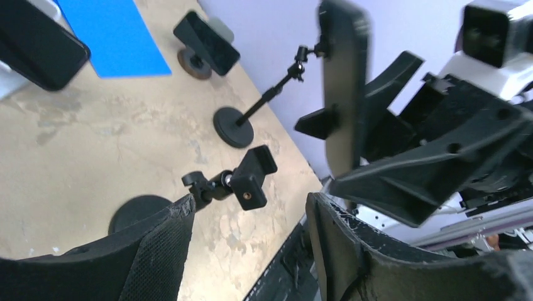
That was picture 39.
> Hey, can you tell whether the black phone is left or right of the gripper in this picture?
left
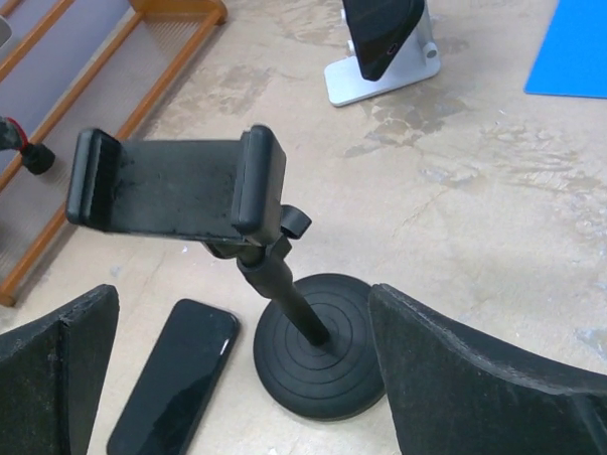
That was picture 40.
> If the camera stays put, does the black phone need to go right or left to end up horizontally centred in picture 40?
right
